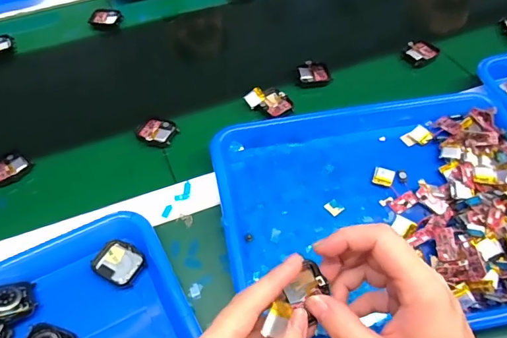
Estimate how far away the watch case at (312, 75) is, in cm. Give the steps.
Endpoints: (297, 74), (330, 74)
Physical size ≈ 4.5 cm
Size in the image = 330 - 297 = 33 px
Focal length ≈ 400 px
Distance = focal length × physical size / size in the image = 400 × 4.5 / 33 = 54.5 cm
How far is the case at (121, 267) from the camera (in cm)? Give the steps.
Endpoints: (132, 245), (105, 280)
Physical size ≈ 4.3 cm
Size in the image = √((132 - 105)² + (280 - 245)²) = 44 px
Distance = focal length × physical size / size in the image = 400 × 4.3 / 44 = 39.1 cm
